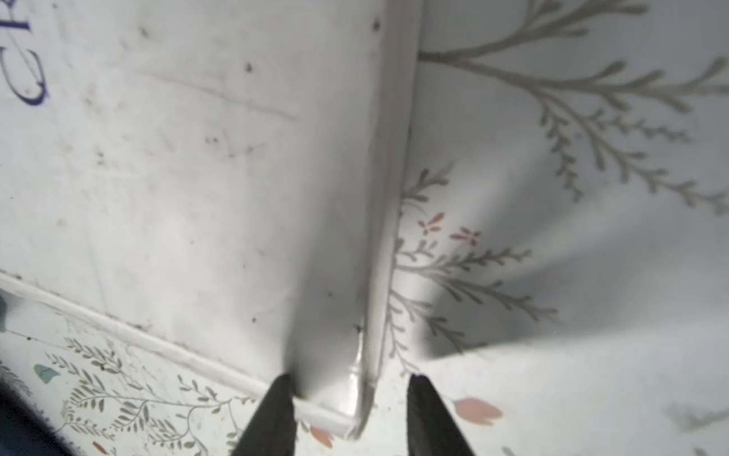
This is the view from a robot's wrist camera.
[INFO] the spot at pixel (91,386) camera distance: 0.186 m
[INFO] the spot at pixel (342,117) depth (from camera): 0.064 m
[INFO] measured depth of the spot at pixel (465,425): 0.111 m
